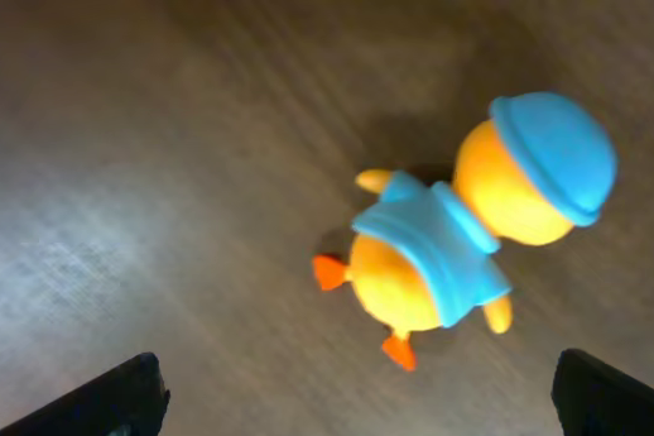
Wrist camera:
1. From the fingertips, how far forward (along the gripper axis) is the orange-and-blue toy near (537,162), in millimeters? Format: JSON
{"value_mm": 53}
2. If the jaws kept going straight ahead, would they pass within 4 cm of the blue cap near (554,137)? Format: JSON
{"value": false}
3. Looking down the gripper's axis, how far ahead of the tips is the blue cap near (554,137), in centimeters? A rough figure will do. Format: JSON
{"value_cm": 6}
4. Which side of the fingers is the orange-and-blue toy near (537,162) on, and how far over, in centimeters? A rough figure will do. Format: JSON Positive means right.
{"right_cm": 5}
